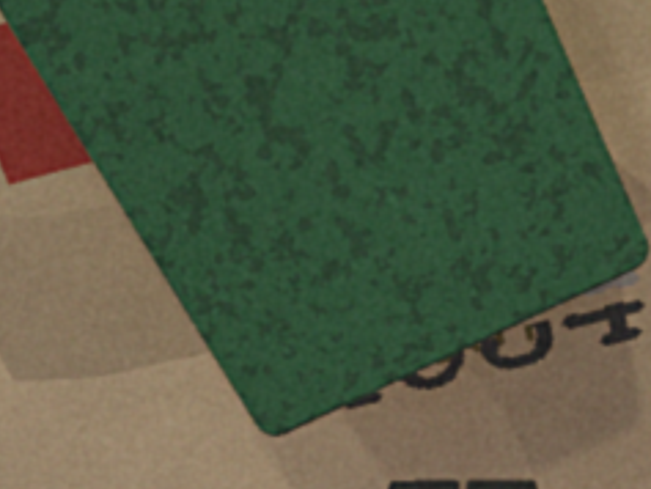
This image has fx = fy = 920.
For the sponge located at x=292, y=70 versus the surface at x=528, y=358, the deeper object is the surface at x=528, y=358.
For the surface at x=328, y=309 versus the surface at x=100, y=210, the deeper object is the surface at x=100, y=210.
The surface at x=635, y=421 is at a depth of 0.18 m.
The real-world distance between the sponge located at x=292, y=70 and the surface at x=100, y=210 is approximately 0.06 m.
